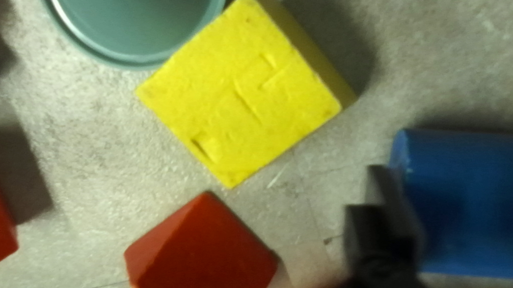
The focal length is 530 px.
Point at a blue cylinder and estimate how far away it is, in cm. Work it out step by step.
Position in the image: (475, 175)
Edge pixels: (467, 275), (475, 133)
Apparent size = √((475 - 467)² + (275 - 133)²) = 142 px
Physical size ≈ 4.0 cm
Distance from the camera = focal length × physical size / apparent size = 530 × 4.0 / 142 = 14.9 cm
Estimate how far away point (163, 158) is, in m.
0.18
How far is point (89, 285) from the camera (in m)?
0.21
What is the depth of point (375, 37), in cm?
15.2
